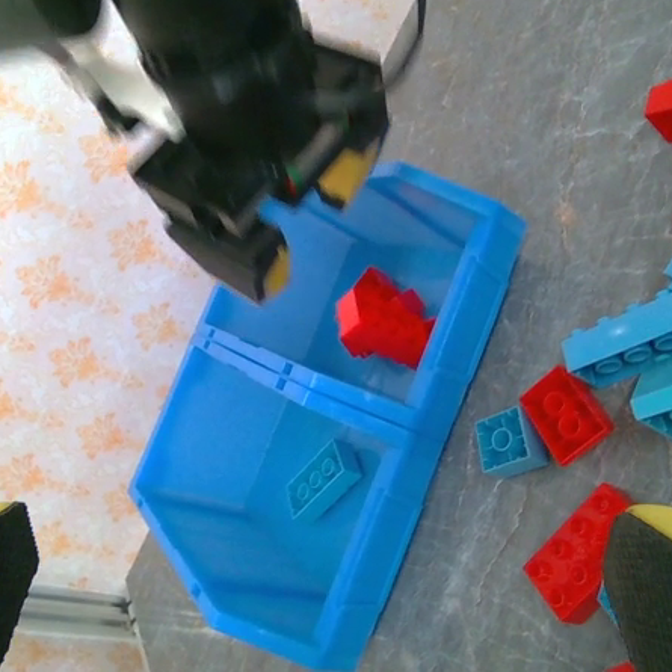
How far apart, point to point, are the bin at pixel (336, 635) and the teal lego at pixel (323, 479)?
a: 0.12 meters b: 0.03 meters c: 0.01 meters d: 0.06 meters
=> a
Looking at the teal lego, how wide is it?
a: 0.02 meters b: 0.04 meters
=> b
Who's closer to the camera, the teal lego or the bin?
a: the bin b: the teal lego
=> a
